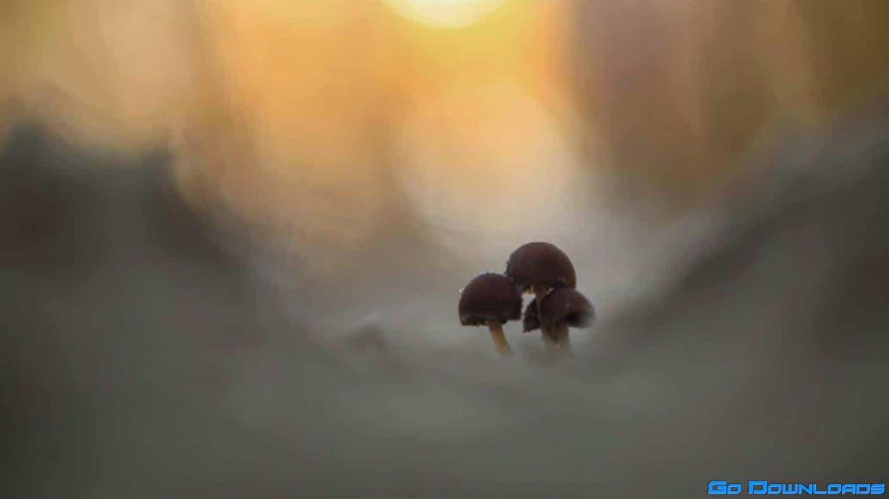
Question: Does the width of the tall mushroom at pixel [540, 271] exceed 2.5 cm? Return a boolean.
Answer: False

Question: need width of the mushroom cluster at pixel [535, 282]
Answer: 2.8 cm.

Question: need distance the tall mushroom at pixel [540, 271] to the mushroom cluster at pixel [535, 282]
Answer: 0.3 cm.

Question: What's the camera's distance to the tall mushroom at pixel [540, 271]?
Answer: 19.2 cm.

